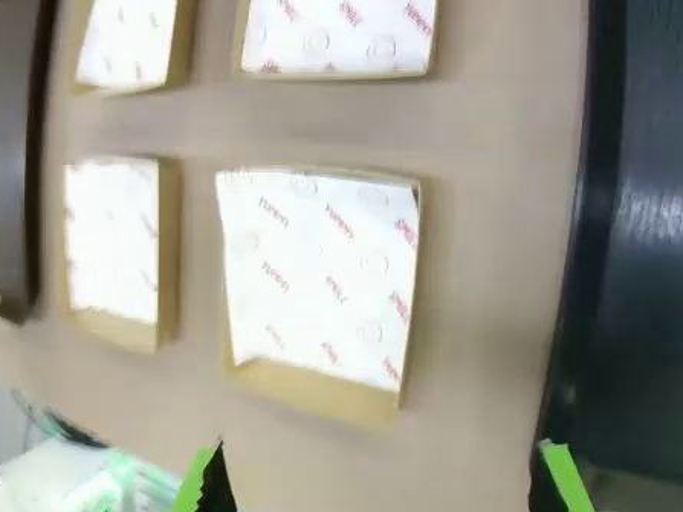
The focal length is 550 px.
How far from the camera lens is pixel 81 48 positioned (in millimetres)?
447

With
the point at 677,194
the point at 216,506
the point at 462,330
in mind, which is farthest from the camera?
the point at 462,330

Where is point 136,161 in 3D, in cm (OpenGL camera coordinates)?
(-15.9, 7.5, -40.8)

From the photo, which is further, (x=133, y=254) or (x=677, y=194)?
(x=133, y=254)

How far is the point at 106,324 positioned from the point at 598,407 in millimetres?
390

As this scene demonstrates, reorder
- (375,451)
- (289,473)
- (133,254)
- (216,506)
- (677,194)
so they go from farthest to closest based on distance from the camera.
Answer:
(133,254)
(289,473)
(375,451)
(677,194)
(216,506)

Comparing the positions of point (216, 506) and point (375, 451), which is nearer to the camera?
point (216, 506)

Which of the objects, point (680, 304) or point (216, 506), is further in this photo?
point (680, 304)

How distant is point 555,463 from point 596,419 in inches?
7.43

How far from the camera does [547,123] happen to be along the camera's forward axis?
279mm

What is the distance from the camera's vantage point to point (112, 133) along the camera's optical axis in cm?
43.9

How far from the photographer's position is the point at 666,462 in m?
0.258

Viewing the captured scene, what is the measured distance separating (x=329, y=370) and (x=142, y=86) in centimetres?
25.2

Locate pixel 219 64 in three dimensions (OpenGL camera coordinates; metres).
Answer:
(-0.088, 0.138, -0.377)

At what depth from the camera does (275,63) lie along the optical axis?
34.5 centimetres

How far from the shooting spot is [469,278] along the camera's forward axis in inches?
12.23

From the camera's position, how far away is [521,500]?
0.308m

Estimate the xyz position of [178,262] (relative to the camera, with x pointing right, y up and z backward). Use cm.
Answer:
(-12.5, -0.3, -41.2)

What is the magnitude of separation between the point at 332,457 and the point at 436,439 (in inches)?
3.21

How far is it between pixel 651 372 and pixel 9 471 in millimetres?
757

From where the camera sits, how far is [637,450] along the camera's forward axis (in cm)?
26.6

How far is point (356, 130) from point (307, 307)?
11.9cm

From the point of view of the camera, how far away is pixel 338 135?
1.113ft
